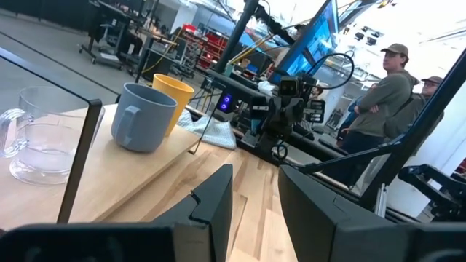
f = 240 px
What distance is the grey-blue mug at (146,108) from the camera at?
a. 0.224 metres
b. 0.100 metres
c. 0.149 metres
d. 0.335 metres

d.

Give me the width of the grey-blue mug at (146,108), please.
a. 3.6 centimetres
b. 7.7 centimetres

b.

